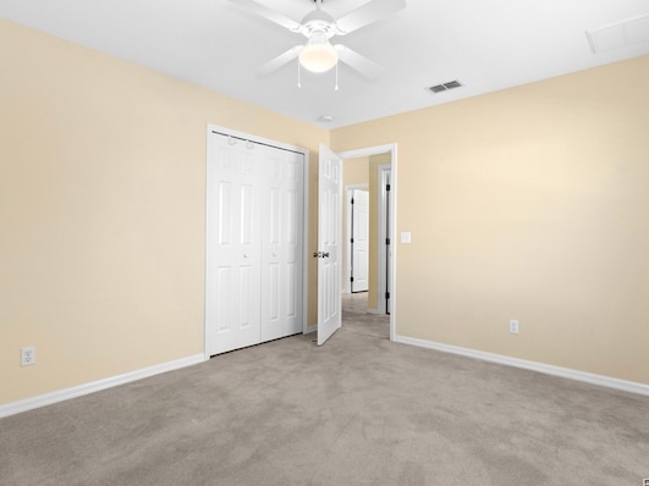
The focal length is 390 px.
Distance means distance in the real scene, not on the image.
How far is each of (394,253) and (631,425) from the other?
2502 millimetres

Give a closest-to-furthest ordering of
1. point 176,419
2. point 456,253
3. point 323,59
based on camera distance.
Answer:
1. point 323,59
2. point 176,419
3. point 456,253

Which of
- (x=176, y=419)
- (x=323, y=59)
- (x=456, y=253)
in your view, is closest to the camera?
(x=323, y=59)

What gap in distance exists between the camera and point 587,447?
6.68 ft

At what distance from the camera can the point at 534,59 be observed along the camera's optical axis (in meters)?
2.87

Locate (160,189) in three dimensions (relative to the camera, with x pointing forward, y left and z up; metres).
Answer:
(3.33, 1.38, 0.45)

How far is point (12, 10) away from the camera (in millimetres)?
2447

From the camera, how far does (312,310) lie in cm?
470

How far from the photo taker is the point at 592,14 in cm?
226

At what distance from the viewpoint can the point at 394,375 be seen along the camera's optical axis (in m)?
3.18

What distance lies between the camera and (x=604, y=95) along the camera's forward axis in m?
2.91

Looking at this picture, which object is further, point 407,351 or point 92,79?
point 407,351

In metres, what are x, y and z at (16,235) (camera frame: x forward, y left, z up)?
(2.58, 1.98, 0.05)

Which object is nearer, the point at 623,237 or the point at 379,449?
the point at 379,449

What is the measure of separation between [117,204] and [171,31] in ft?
4.38

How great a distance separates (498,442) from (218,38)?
3106mm

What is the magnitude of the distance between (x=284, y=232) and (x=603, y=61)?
129 inches

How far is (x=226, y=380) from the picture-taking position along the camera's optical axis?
310cm

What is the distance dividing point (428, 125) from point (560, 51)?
1.43 meters

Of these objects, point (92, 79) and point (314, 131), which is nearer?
point (92, 79)

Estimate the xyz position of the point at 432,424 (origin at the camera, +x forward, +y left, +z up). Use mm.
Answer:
(2322, -656, -1102)

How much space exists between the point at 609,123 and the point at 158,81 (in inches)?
144

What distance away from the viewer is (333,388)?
9.50 ft
